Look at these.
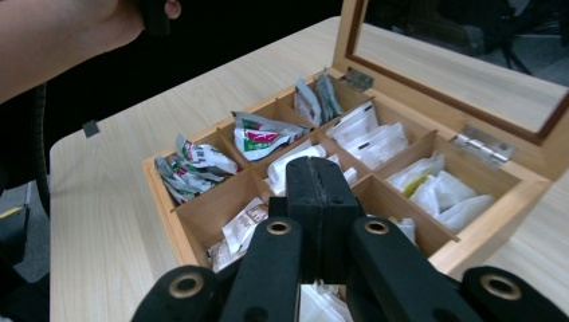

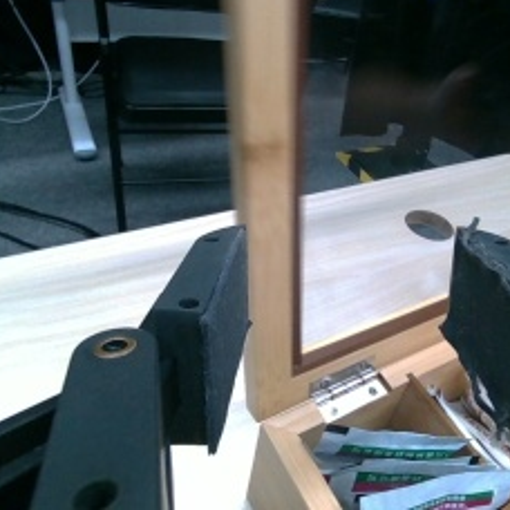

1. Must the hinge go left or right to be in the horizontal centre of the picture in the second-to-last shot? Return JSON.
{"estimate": "left"}
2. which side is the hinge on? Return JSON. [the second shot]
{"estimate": "right"}
